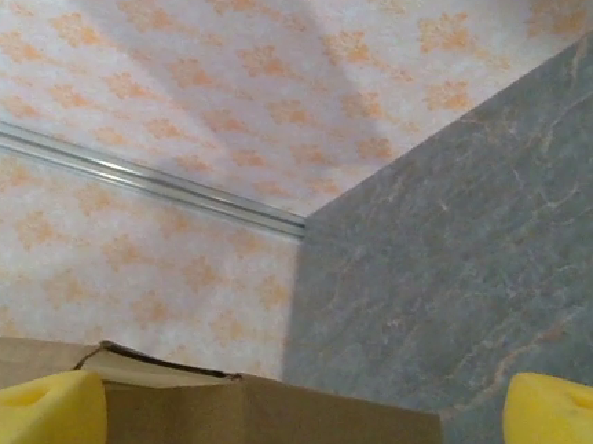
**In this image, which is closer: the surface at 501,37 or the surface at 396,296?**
The surface at 501,37.

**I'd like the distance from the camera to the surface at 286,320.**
90cm.

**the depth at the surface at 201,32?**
53cm.

